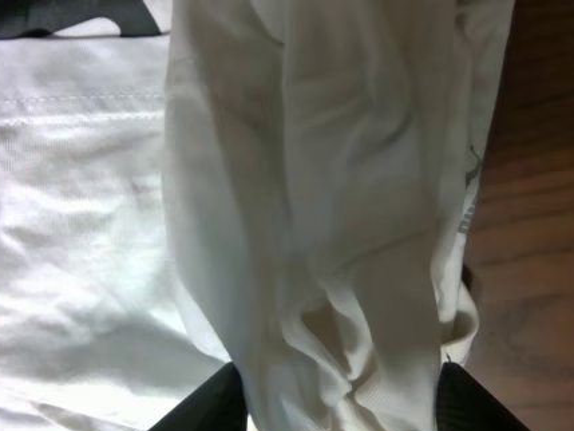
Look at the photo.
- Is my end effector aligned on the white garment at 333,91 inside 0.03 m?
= No
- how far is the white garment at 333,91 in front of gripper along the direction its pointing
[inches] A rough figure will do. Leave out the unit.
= 1
